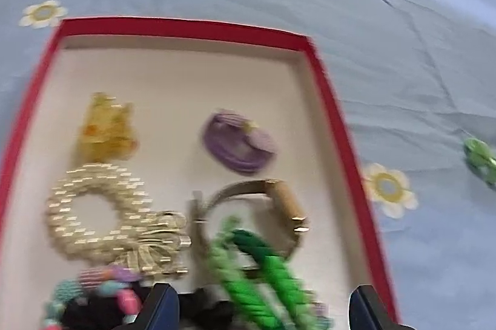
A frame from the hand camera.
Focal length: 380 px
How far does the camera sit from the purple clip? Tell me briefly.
24.5 cm from the camera.

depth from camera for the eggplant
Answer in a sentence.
I can't find the eggplant in this picture.

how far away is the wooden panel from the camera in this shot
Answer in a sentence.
I don't see any wooden panel in this image.

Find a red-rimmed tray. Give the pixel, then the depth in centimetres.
(345, 139), 24.7 cm

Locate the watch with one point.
(263, 205)

